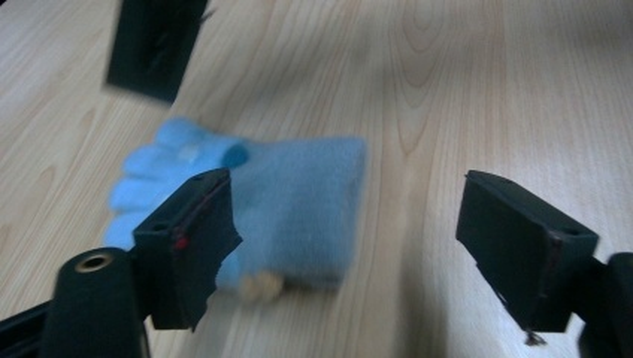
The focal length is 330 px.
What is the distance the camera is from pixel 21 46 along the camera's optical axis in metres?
0.312

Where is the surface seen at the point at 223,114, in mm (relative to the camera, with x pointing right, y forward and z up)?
(-59, 203, 41)

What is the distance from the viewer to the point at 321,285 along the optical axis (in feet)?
0.446

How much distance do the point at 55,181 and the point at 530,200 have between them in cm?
25.1

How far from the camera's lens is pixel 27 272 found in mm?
172

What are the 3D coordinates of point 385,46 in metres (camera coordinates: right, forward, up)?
(0.044, 0.206, 0.084)

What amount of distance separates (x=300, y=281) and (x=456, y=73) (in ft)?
0.466

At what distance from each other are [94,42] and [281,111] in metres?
0.214

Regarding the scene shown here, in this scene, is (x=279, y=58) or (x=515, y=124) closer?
(x=515, y=124)

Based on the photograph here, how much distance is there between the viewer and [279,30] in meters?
0.236

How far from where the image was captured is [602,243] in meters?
0.124

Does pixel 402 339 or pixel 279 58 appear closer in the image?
pixel 402 339

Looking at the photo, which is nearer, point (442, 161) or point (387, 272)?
point (387, 272)

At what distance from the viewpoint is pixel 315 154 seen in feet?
0.496

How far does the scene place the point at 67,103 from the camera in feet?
0.805

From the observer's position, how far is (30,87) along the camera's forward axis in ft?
0.883

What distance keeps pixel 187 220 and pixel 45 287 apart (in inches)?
5.96

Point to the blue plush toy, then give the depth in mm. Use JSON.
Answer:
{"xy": [291, 202], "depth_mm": 139}
